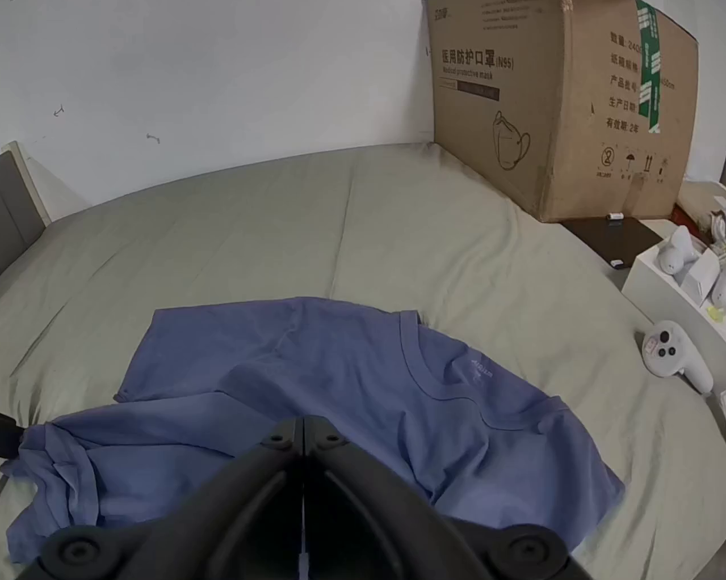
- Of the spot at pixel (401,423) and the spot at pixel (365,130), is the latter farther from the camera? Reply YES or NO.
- YES
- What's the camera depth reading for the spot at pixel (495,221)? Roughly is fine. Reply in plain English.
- Measured from the camera, the spot at pixel (495,221) is 56 cm away.
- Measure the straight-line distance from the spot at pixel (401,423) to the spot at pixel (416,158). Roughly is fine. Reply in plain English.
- Straight-line distance, the spot at pixel (401,423) to the spot at pixel (416,158): 78 cm.
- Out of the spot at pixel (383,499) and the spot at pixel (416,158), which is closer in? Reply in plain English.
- In the comparison between the spot at pixel (383,499) and the spot at pixel (416,158), the closer to the camera is the spot at pixel (383,499).
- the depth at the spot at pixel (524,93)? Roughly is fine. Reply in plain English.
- The photo places the spot at pixel (524,93) at a depth of 51 cm.
